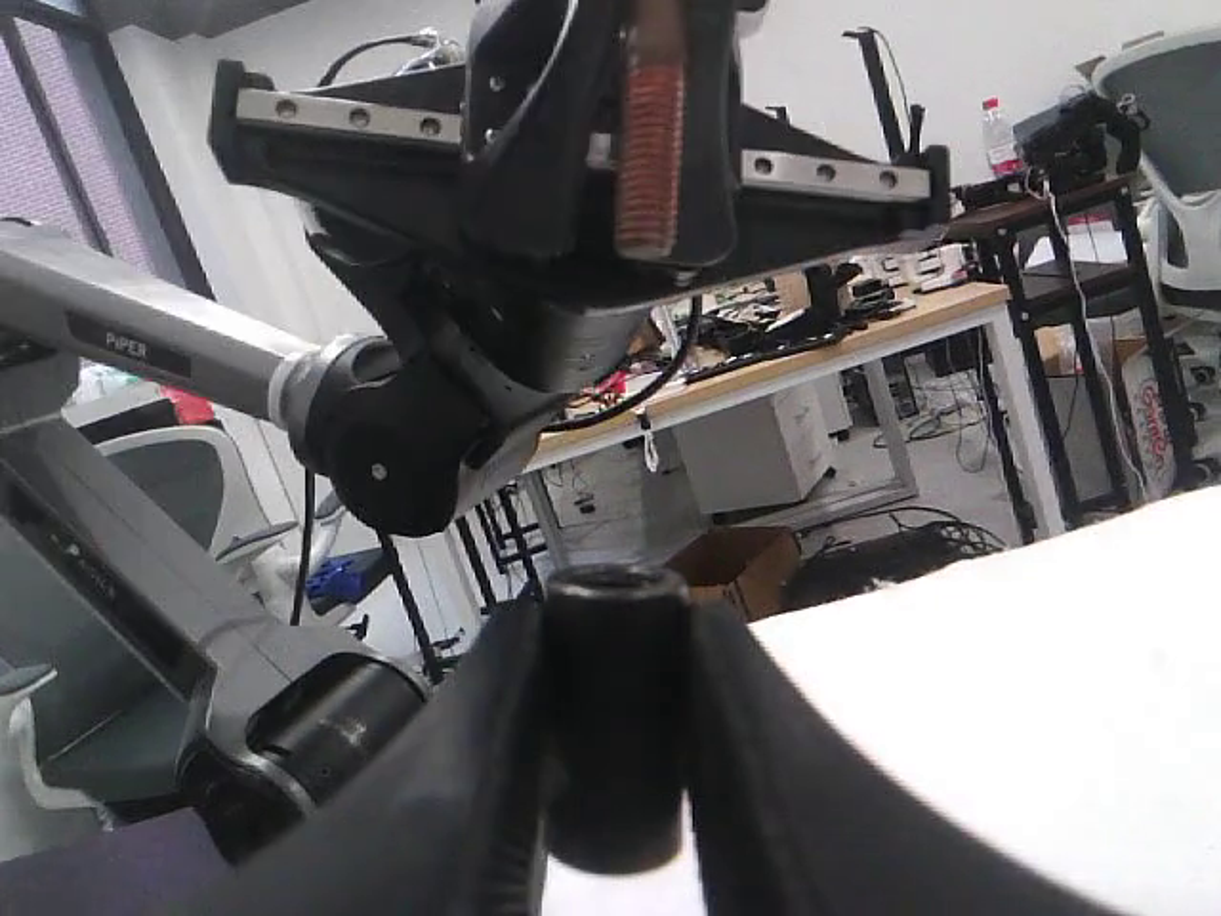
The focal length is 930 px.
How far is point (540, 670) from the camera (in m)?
0.108
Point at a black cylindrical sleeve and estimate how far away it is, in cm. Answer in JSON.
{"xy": [615, 766], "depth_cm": 10.5}
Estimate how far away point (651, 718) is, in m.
0.106
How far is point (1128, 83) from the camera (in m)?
2.046
